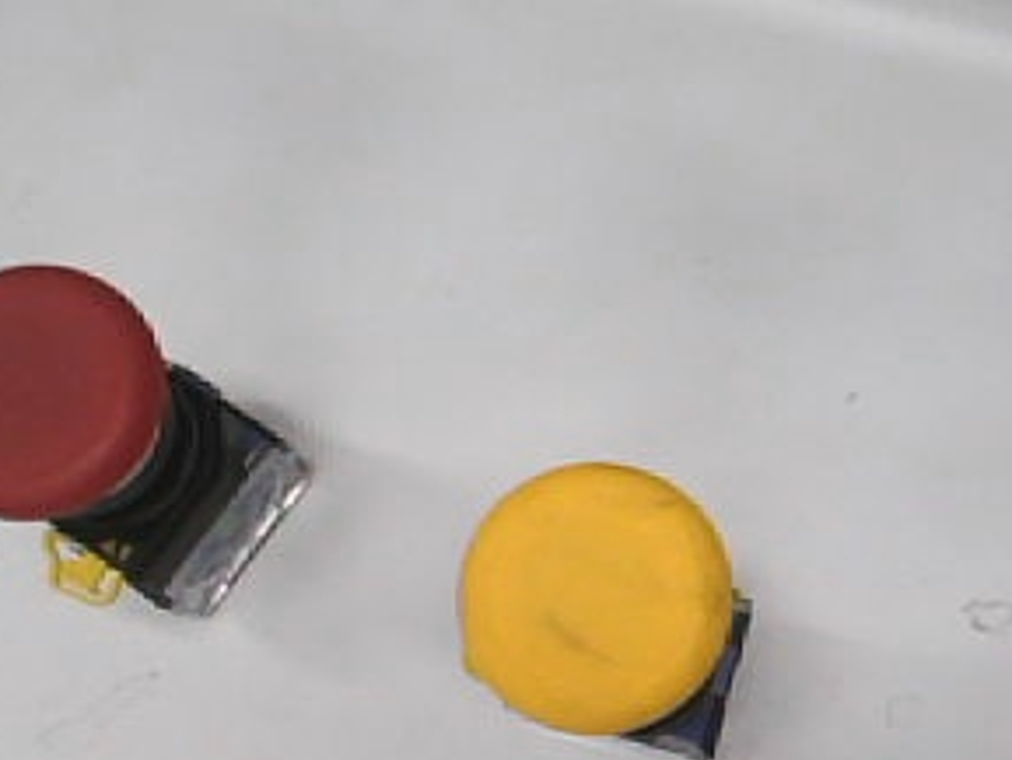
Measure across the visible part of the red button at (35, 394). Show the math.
Actual size ≈ 3.7 cm
Edges: (35, 267), (35, 516)
Apparent size = 516 - 267 = 249 px
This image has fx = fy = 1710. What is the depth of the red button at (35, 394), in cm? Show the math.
Distance from the camera = focal length · actual size / apparent size = 1710 · 3.7 / 249 = 25.4 cm
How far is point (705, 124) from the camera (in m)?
0.322
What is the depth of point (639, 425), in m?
0.312
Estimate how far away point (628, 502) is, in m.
0.235
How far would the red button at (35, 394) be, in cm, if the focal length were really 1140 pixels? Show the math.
Distance from the camera = focal length · actual size / apparent size = 1140 · 3.7 / 249 = 16.9 cm
